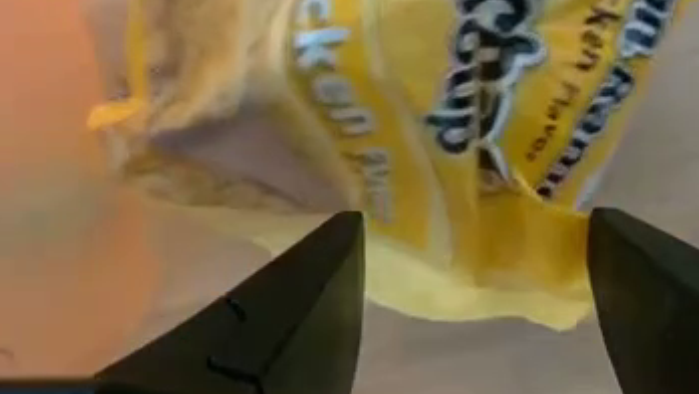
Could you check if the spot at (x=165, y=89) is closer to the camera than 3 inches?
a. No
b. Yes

a.

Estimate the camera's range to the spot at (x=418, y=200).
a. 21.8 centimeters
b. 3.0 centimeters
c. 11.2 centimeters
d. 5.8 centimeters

c.

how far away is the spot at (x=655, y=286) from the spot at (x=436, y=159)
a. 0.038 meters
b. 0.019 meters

a.

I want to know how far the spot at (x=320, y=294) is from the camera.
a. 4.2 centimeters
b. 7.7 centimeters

b.

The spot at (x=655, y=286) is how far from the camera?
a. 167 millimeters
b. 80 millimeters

b.

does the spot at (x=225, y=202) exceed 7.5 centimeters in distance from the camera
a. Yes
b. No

a.

